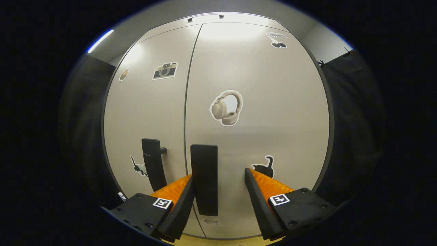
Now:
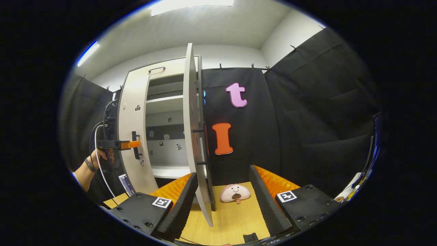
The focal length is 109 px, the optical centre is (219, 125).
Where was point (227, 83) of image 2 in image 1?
hidden
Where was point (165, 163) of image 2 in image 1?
hidden
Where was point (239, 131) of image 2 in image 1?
hidden
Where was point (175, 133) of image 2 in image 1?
hidden
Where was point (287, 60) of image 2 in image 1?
[341, 59]
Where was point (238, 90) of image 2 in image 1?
hidden
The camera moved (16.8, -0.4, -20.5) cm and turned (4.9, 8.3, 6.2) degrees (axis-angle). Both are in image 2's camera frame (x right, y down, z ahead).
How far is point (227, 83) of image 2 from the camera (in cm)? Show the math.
Same point in image 1: hidden, so can't triangulate
Estimated depth ≈ 63.4 cm
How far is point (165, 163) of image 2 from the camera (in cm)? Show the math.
Same point in image 1: hidden, so can't triangulate
Estimated depth ≈ 47.5 cm
